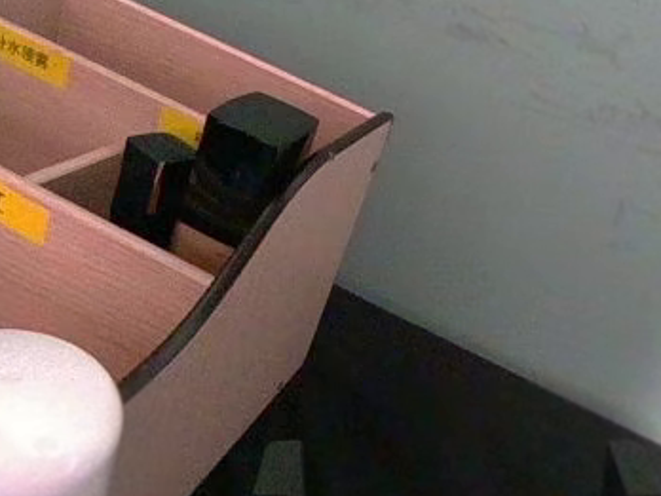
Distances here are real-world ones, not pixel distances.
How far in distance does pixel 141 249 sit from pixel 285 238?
46mm

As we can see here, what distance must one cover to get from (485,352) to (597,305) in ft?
0.25

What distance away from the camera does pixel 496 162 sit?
401mm

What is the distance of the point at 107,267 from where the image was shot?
245 millimetres

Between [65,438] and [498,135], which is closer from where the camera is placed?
[65,438]

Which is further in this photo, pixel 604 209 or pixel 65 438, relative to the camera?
pixel 604 209

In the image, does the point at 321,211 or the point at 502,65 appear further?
the point at 502,65

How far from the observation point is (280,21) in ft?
1.38

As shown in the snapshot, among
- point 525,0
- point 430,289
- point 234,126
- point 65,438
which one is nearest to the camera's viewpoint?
point 65,438

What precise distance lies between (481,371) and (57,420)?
32.5 cm

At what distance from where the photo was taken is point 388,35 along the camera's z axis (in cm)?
39.8

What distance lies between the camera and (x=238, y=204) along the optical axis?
0.24 metres

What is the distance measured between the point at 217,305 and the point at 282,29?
0.791 ft

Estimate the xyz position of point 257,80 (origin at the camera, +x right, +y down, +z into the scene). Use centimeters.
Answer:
(-3.1, -7.2, 32.6)

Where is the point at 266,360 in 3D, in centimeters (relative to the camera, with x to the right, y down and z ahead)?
(-2.5, 4.5, 31.0)

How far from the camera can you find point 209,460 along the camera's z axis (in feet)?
0.98

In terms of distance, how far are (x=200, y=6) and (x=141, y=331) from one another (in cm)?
24.9

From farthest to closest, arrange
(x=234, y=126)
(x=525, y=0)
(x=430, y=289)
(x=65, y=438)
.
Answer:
(x=430, y=289), (x=525, y=0), (x=234, y=126), (x=65, y=438)

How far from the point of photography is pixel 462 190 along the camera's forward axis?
41.5 cm

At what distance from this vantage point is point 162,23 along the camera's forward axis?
336 mm

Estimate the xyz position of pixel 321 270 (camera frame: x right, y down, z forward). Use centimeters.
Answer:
(-0.3, 1.0, 32.7)

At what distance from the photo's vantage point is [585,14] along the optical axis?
1.163ft
